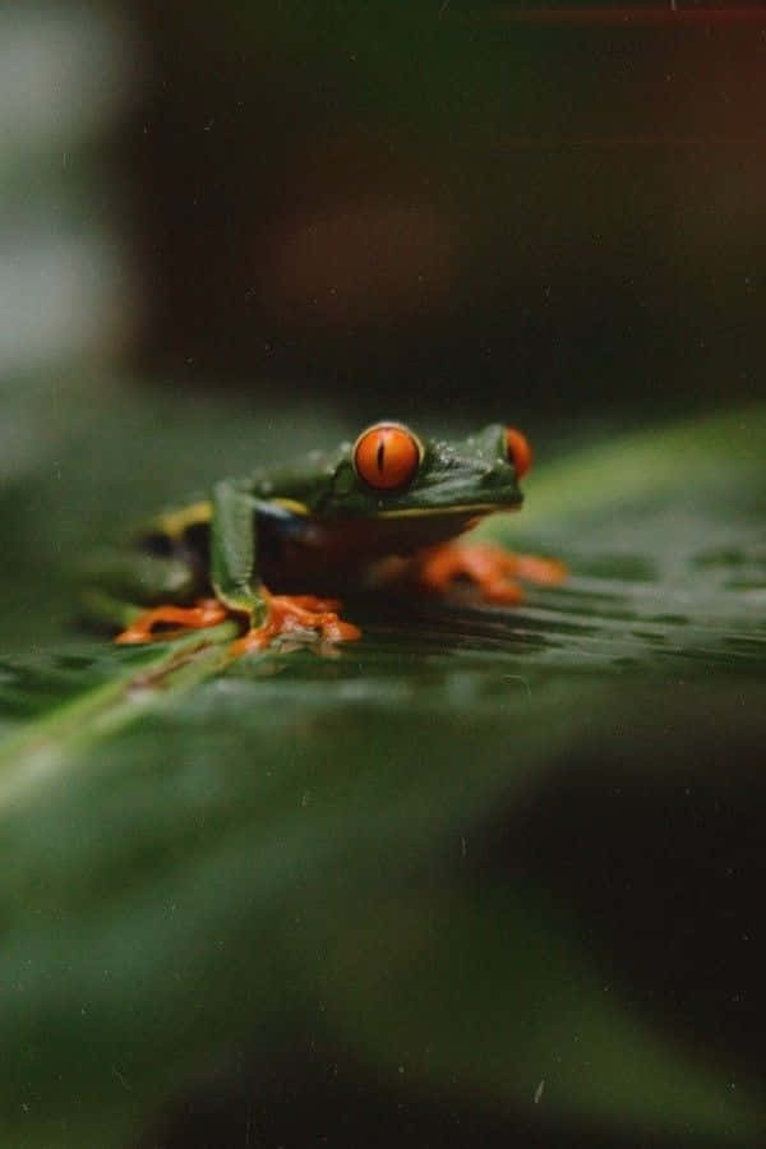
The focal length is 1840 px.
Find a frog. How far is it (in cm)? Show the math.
Location: (327, 538)
Edges: (101, 595), (518, 492)
Apparent size = √((518 - 101)² + (595 - 492)²) = 430 px
Real size ≈ 4.2 cm
Depth = focal length × real size / apparent size = 1840 × 4.2 / 430 = 18.0 cm
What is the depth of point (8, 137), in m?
0.233
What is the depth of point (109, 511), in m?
0.212
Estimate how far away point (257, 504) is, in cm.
18.1
